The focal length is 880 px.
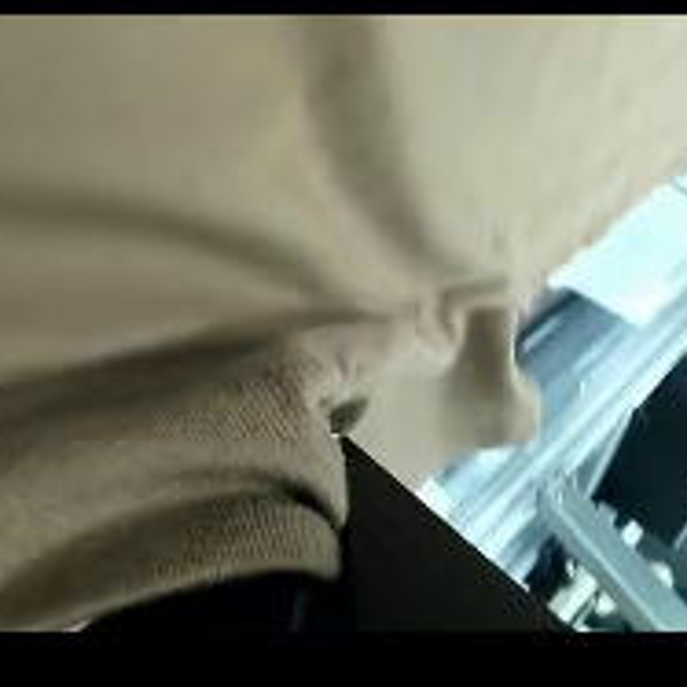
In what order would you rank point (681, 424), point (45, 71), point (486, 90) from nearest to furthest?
point (45, 71), point (486, 90), point (681, 424)

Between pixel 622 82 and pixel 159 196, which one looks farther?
pixel 622 82

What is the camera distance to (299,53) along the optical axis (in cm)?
15.4

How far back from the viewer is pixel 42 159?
123 millimetres

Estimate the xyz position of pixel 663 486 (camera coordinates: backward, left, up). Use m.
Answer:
(-0.645, -0.232, -0.104)

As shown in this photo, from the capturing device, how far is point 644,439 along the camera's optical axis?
645 mm

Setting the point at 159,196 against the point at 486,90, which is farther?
the point at 486,90

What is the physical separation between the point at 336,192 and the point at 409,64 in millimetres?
31

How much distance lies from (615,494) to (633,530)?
0.03m

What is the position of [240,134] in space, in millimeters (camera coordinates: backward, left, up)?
(-153, 18, 37)

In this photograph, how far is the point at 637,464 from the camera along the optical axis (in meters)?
0.66

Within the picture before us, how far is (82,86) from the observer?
0.400ft

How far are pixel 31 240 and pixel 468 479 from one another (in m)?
0.37

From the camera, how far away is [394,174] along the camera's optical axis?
20.3 centimetres

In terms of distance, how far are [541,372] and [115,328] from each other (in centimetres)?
35.6

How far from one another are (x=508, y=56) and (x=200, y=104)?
103 mm

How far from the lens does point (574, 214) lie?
319 millimetres

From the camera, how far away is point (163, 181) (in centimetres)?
14.5

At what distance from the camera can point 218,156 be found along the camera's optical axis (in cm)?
15.2

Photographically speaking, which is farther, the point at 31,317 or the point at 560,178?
the point at 560,178

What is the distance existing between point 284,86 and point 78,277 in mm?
50

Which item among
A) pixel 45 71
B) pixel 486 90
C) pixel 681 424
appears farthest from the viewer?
pixel 681 424

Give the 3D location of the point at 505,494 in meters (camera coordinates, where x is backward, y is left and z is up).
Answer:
(-0.522, -0.095, -0.089)
